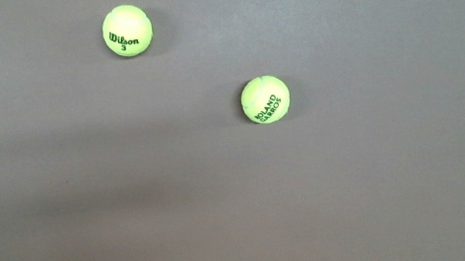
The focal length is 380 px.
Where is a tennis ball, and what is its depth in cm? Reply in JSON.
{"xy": [126, 29], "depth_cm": 50.5}
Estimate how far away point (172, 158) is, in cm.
60.7
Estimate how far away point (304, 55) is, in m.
0.566
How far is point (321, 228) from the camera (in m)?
0.631
